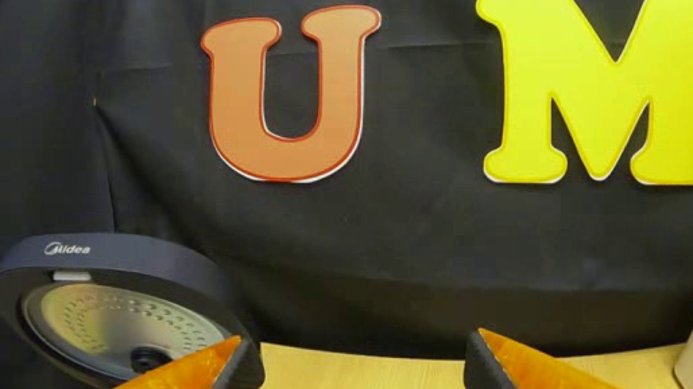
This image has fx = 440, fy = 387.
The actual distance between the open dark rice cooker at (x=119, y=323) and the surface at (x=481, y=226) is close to 43.6 centimeters.
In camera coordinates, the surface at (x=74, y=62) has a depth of 72.0 centimeters.
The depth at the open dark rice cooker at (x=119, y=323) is 30.6 centimeters.
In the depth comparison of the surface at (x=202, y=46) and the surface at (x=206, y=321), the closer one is the surface at (x=206, y=321).
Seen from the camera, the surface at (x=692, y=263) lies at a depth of 44.3 centimeters.
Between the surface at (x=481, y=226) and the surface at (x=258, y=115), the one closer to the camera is the surface at (x=481, y=226).
